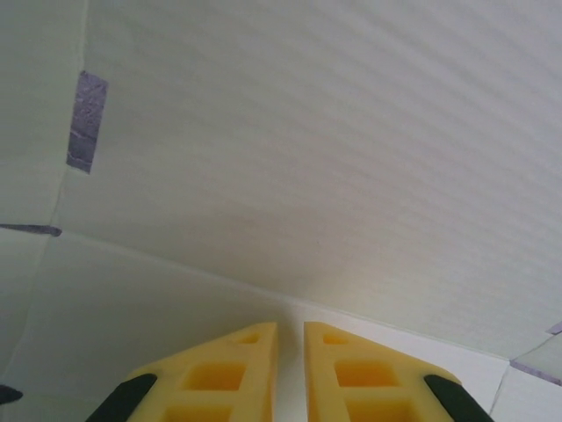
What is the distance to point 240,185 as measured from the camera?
3.27 inches

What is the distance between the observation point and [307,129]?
3.05 inches

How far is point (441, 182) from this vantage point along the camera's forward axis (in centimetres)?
8.7

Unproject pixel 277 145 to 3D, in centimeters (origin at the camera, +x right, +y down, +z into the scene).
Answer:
(-0.2, -1.5, 7.9)

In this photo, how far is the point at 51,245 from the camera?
85 mm

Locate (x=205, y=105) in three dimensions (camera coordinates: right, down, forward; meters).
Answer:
(-0.017, -0.023, 0.073)

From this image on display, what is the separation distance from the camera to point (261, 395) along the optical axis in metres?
0.06

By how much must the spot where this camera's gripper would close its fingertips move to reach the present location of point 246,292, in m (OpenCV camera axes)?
(-0.013, -0.012, 0.006)

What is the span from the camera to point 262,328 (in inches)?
3.30

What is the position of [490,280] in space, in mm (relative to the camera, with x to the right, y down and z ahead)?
(61, 21, 101)

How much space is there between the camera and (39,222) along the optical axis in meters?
0.08

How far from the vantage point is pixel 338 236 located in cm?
9.3

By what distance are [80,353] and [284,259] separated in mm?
59

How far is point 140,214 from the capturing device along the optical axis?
8.4 cm

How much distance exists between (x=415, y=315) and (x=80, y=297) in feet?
0.32

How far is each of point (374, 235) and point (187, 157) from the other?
0.173ft

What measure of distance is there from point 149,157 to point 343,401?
2.46 inches

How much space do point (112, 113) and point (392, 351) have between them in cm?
7.7

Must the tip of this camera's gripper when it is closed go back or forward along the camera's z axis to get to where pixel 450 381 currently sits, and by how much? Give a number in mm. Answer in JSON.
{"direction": "back", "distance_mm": 32}

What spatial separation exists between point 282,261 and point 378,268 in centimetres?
2.9

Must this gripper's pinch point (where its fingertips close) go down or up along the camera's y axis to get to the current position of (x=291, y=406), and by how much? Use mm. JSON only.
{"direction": "down", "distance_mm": 28}

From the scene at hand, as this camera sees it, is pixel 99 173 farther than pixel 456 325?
No

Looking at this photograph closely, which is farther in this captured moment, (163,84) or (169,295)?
(169,295)

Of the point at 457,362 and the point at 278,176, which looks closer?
the point at 278,176

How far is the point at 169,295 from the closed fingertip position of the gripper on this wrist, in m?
0.04
